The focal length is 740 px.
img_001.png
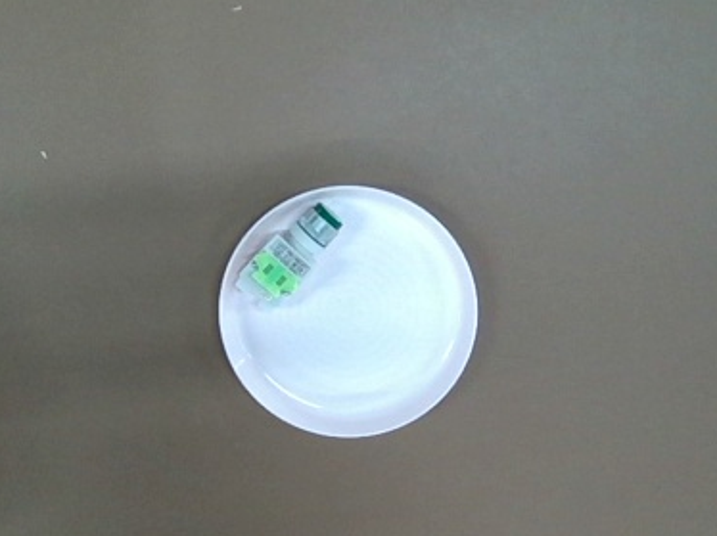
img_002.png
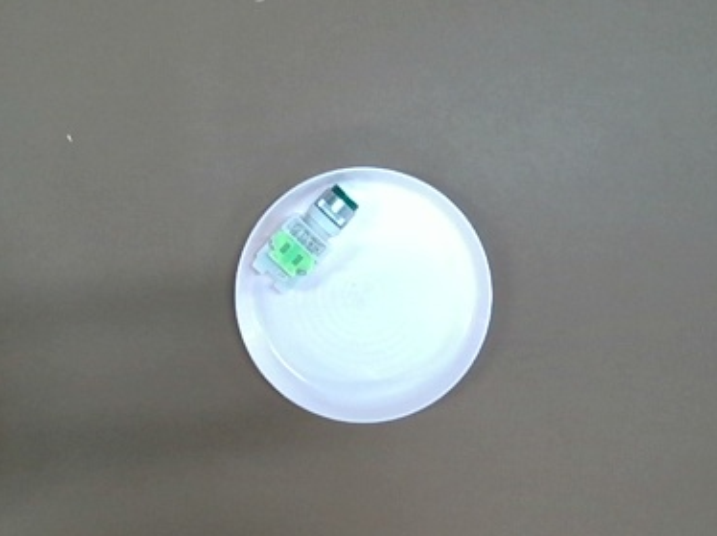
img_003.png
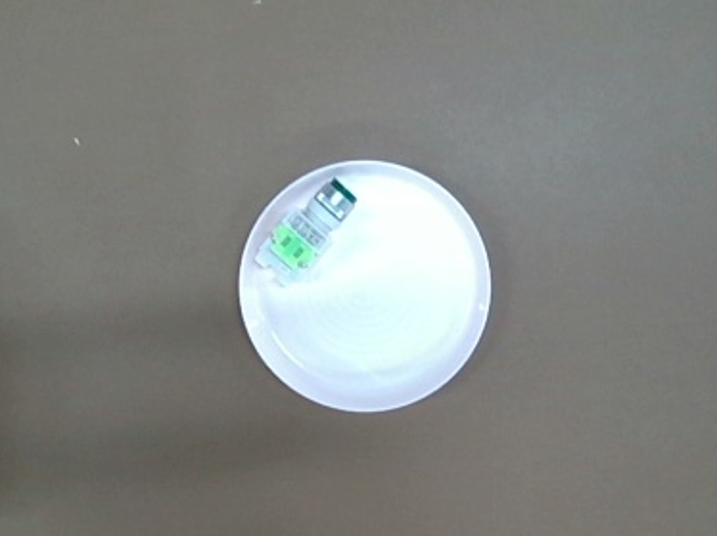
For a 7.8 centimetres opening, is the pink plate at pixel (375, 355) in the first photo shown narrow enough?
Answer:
No
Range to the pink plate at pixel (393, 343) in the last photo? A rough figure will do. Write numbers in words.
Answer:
Fifty-seven centimetres
